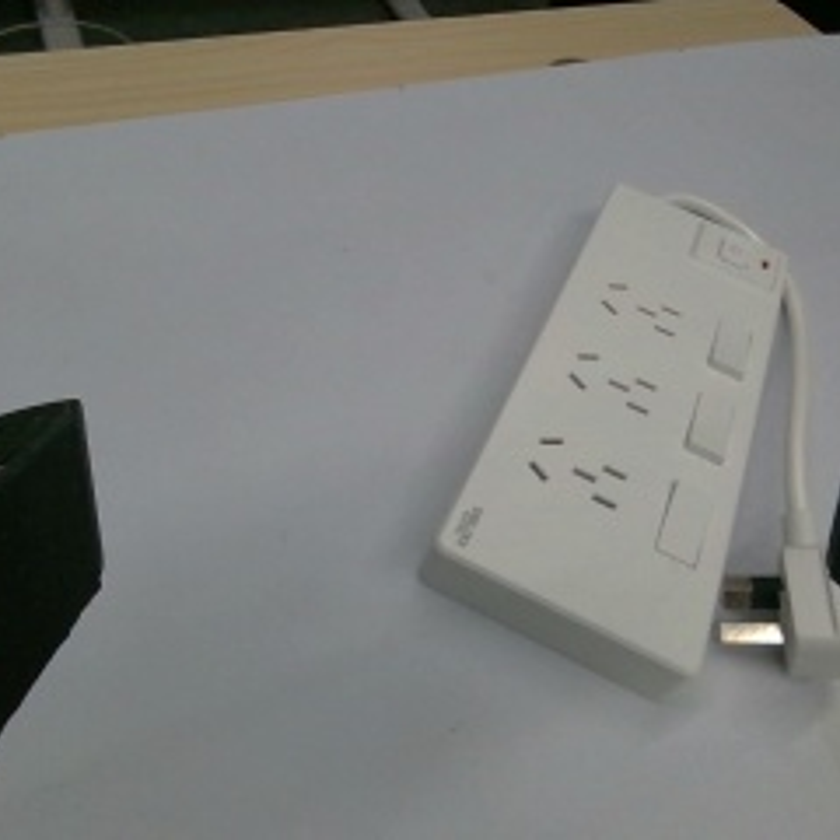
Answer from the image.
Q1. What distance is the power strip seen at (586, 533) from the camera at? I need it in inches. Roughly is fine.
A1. Estimated at 9 in.

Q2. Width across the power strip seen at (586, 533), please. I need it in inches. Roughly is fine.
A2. The power strip seen at (586, 533): about 3 in.

